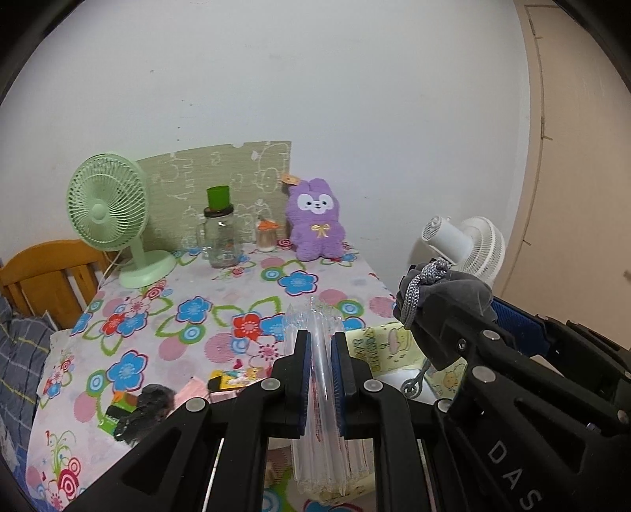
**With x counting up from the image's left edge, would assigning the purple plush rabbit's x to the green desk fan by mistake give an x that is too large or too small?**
too large

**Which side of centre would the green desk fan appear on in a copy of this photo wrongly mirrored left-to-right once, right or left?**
right

